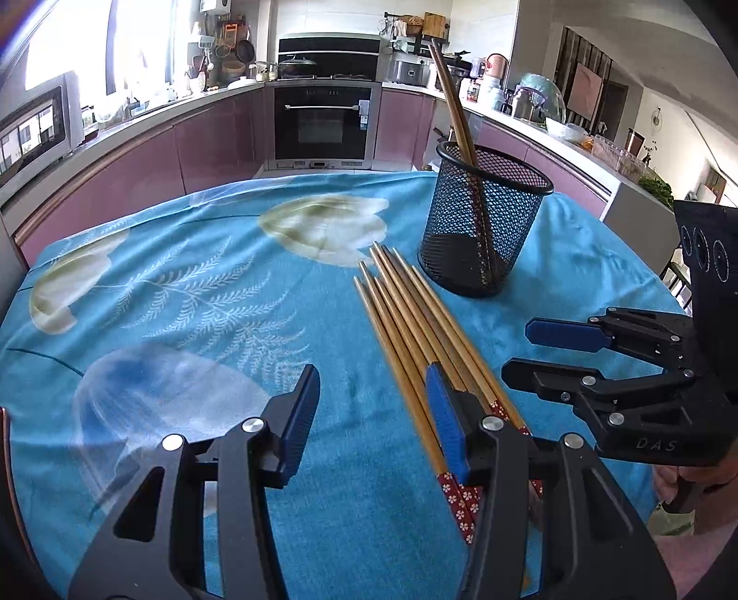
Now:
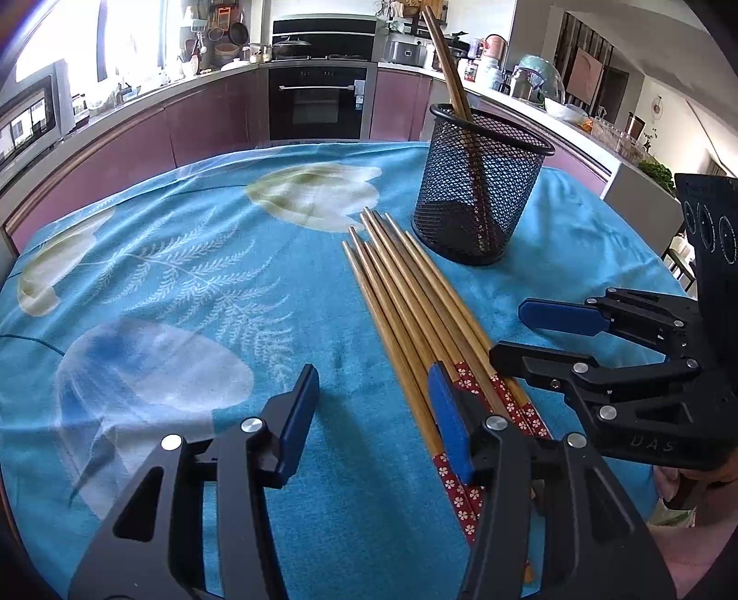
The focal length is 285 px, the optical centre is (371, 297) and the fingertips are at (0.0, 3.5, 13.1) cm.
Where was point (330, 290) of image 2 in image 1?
[344, 324]
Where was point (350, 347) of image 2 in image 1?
[364, 377]
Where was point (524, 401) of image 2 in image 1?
[520, 426]
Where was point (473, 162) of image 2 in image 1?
[477, 199]
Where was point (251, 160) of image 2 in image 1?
[263, 189]
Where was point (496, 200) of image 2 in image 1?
[498, 233]
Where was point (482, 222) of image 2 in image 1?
[485, 255]
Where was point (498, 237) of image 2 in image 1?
[500, 269]
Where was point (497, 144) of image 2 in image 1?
[500, 185]
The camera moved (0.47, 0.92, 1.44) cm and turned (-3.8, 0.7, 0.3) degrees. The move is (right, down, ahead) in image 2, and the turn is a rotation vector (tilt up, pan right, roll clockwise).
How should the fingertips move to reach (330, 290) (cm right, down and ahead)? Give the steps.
Same point in image 1: (344, 324)
Lens distortion: small
Corrected for the turn = (344, 324) rotated by (3.8, -0.7, -0.3) degrees = (341, 305)
Disparity in y = 305 - 290 = 15 px
Pixels from centre = 305 - 297 = 8 px
Depth = (focal length · move down - pixels from centre · move ahead) / disparity = (285 · 0.92 - 8 · 1.44) / 15 = (262.2 - 11.52) / 15 = 250.68 / 15 = 16.7 cm
Right of the camera = (x - centre x) · depth / focal length = (330 - 371) · 16.7 / 285 = -2.4 cm
Down from the camera = (y - centre y) · depth / focal length = (290 - 297) · 16.7 / 285 = -0.4 cm
From the fingertips = (right, down, depth) - fingertips = (-2.4, -0.4, 16.7) - (0.0, 3.5, 13.1) = (-2.4, -3.9, 3.6) cm
Would closing now pinch that exact spot? no
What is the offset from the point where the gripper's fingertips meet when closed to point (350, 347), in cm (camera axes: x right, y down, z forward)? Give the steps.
Same point in image 1: (364, 377)
Lens distortion: small
Corrected for the turn = (364, 377) rotated by (3.8, -0.7, -0.3) degrees = (361, 357)
Disparity in x = 361 - 350 = 11 px
Pixels from centre = 361 - 371 = -10 px
Depth = (focal length · move right - pixels from centre · move ahead) / disparity = (285 · 0.47 - (-10) · 1.44) / 11 = (133.95 - (-14.4)) / 11 = 148.35 / 11 = 13.5 cm
Right of the camera = (x - centre x) · depth / focal length = (350 - 371) · 13.5 / 285 = -1.0 cm
Down from the camera = (y - centre y) · depth / focal length = (347 - 297) · 13.5 / 285 = 2.4 cm
From the fingertips = (right, down, depth) - fingertips = (-1.0, 2.4, 13.5) - (0.0, 3.5, 13.1) = (-1.0, -1.1, 0.4) cm
Would closing now pinch that exact spot? maybe
